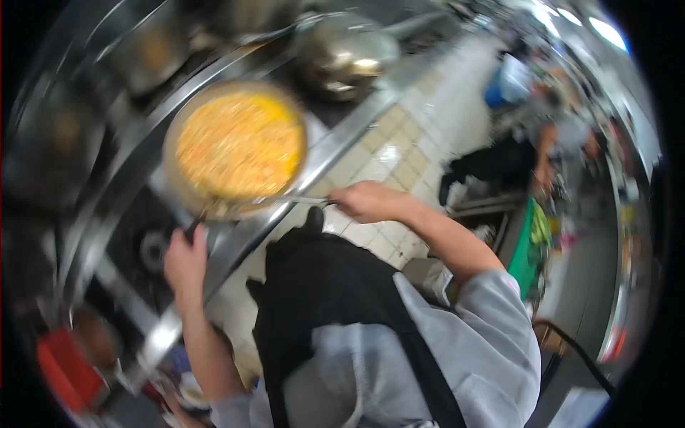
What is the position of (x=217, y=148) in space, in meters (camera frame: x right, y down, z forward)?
(-0.277, -0.151, 0.466)

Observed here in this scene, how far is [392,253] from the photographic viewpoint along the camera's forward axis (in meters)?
1.548

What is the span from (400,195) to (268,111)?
401 mm

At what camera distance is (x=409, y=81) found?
5.604 ft

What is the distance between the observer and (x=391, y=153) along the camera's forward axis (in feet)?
5.421

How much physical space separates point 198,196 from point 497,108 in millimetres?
2916

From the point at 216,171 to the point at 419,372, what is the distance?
1.780ft

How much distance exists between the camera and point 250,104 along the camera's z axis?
0.507 m

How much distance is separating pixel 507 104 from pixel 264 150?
9.818 ft

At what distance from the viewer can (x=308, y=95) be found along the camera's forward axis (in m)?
0.627

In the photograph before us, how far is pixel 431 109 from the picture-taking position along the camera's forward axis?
5.840ft

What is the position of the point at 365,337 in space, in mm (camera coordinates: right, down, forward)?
(37, 137, 208)

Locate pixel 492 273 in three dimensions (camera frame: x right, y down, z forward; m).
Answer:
(0.257, 0.099, 0.271)

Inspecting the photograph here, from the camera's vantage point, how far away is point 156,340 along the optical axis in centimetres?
43.9

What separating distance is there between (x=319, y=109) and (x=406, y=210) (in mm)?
462

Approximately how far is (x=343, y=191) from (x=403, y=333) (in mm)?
272

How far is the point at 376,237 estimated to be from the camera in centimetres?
155.5

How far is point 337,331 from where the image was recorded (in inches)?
8.72
